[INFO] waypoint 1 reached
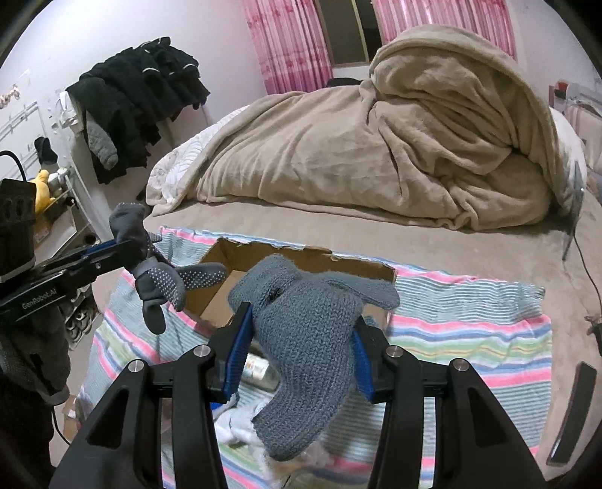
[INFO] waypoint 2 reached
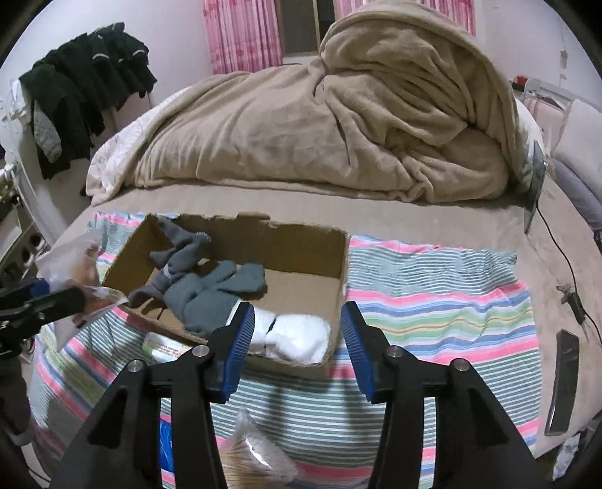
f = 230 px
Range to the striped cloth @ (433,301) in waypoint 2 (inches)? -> about 8.5 inches
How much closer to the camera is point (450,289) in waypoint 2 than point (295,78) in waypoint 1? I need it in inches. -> 81.4 inches
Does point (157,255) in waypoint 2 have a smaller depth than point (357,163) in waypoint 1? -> yes
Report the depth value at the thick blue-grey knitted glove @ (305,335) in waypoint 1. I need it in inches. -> about 3.4 inches
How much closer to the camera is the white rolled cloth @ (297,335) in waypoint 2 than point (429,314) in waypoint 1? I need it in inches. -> 3.6 inches
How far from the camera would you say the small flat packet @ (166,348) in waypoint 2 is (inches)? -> about 6.3 inches
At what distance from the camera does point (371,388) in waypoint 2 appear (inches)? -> about 2.5 inches
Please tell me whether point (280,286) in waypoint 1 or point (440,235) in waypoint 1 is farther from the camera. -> point (440,235) in waypoint 1
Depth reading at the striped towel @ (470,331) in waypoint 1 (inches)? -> about 8.2 inches
